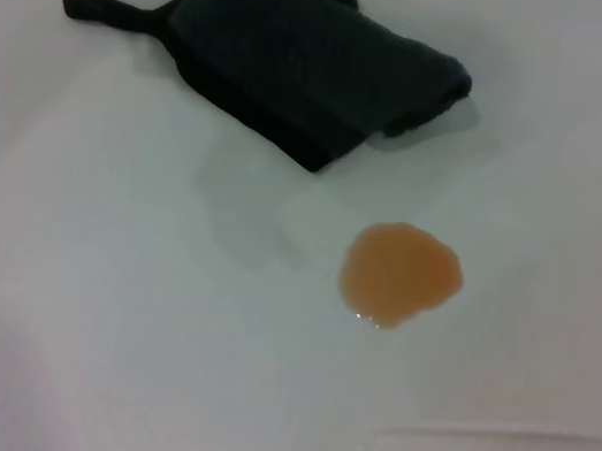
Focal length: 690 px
Which way must the stain at column 399, row 273 move to be centred horizontally in the photo, right or left? Answer: left
Is the stain at column 399, row 273 narrow enough to fit between the fingers when they open to 0.07 meters? Answer: yes
